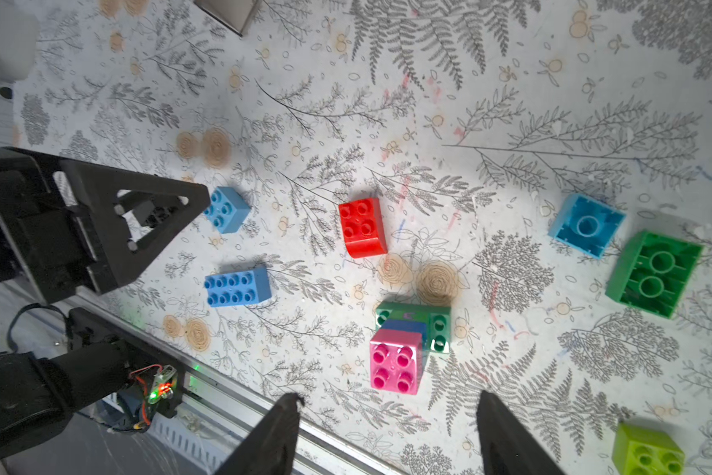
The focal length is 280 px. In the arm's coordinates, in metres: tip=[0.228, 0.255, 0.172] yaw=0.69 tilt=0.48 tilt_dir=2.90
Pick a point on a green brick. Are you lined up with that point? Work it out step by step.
Green brick: pixel (657, 261)
Spot straight below the gripper: (443, 293)
Error right in the image ≈ 0.139 m
Error up in the image ≈ 0.035 m
Image right, in the arm's axes = (cos(yaw), sin(yaw)) = (cos(0.69), sin(0.69)) = (0.771, 0.637)
Image up, in the arm's axes = (-sin(yaw), cos(yaw)) = (-0.637, 0.771)
Move = error right * image right + error up * image up = 0.139 * (0.771, 0.637) + 0.035 * (-0.637, 0.771) = (0.085, 0.116) m
Goal = tip + move = (0.228, 0.255) + (0.085, 0.116) = (0.313, 0.371) m
Length of the move = sqrt(0.085^2 + 0.116^2) = 0.144 m
Lined up (within 0.02 m)? 0.144 >= 0.02, so no
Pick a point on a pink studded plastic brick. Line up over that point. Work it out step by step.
Pink studded plastic brick: pixel (396, 347)
Spot straight below the gripper: (443, 293)
Error right in the image ≈ -0.020 m
Error up in the image ≈ -0.017 m
Image right, in the arm's axes = (cos(yaw), sin(yaw)) = (cos(0.69), sin(0.69)) = (0.771, 0.637)
Image up, in the arm's axes = (-sin(yaw), cos(yaw)) = (-0.637, 0.771)
Move = error right * image right + error up * image up = -0.020 * (0.771, 0.637) + (-0.017) * (-0.637, 0.771) = (-0.005, -0.026) m
Goal = tip + move = (0.228, 0.255) + (-0.005, -0.026) = (0.223, 0.229) m
Length of the move = sqrt((-0.005)^2 + (-0.026)^2) = 0.026 m
Lined up before the move (within 0.02 m)? 0.026 >= 0.02, so no
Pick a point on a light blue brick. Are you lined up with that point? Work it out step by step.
Light blue brick: pixel (227, 212)
Spot straight below the gripper: (443, 293)
Error right in the image ≈ -0.205 m
Error up in the image ≈ 0.064 m
Image right, in the arm's axes = (cos(yaw), sin(yaw)) = (cos(0.69), sin(0.69)) = (0.771, 0.637)
Image up, in the arm's axes = (-sin(yaw), cos(yaw)) = (-0.637, 0.771)
Move = error right * image right + error up * image up = -0.205 * (0.771, 0.637) + 0.064 * (-0.637, 0.771) = (-0.199, -0.081) m
Goal = tip + move = (0.228, 0.255) + (-0.199, -0.081) = (0.029, 0.174) m
Length of the move = sqrt((-0.199)^2 + (-0.081)^2) = 0.215 m
Lined up (within 0.02 m)? 0.215 >= 0.02, so no
